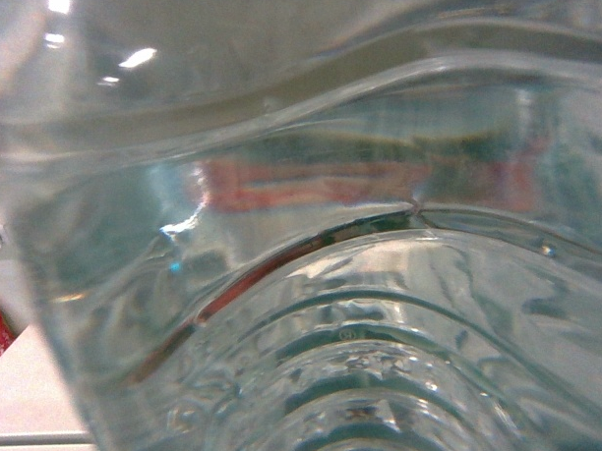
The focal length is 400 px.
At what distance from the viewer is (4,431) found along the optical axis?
338 mm

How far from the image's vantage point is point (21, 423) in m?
0.342

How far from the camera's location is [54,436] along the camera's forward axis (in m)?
0.327

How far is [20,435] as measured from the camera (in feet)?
1.091

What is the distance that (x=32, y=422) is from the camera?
0.341 m

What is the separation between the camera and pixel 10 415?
35.2 centimetres
